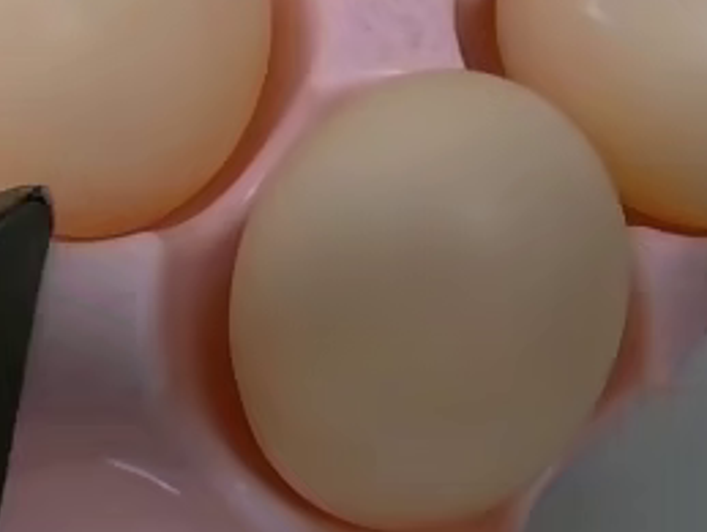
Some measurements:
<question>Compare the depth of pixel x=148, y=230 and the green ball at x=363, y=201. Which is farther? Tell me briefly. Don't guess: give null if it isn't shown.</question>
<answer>null</answer>
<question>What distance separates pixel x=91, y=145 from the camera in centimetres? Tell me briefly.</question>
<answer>In this image, the depth of pixel x=91, y=145 is roughly 10.2 cm.</answer>
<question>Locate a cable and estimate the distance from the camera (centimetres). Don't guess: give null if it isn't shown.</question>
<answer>null</answer>
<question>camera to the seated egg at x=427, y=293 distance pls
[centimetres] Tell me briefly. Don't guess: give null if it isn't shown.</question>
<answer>In camera coordinates, the seated egg at x=427, y=293 has a depth of 9.2 cm.</answer>
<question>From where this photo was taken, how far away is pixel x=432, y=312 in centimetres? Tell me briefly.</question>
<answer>From where the picture was taken, pixel x=432, y=312 is about 9.2 cm away.</answer>
